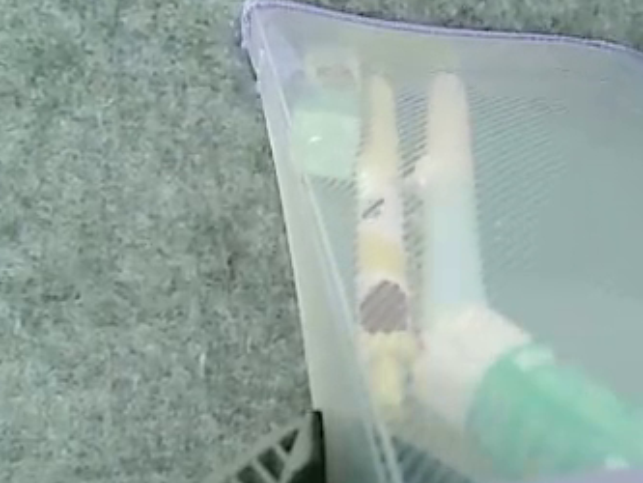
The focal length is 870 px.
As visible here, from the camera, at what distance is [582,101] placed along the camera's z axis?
243 millimetres

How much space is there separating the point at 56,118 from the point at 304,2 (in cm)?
7.9

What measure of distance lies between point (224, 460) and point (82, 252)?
0.243ft

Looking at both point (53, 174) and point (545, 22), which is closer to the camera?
point (53, 174)

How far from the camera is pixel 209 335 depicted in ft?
0.859

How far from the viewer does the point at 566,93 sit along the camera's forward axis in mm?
244

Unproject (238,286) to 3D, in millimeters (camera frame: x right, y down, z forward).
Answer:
(-25, 14, 263)

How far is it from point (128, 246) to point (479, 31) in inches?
4.87

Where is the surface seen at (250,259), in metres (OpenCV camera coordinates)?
(-0.021, 0.006, 0.263)

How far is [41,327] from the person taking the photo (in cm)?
25.5

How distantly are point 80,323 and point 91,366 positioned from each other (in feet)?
0.042

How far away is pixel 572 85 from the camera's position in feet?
0.814

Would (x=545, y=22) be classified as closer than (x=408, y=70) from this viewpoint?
No

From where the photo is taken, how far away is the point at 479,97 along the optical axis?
0.785 ft

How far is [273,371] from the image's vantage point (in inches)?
10.42

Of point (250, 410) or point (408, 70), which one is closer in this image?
point (408, 70)

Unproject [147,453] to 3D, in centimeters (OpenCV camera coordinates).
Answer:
(-5.1, 6.2, 25.9)

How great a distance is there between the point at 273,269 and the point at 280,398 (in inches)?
1.56

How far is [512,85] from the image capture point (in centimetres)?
24.4

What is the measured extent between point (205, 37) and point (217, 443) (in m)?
0.119

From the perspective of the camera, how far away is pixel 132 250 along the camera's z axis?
0.259 meters
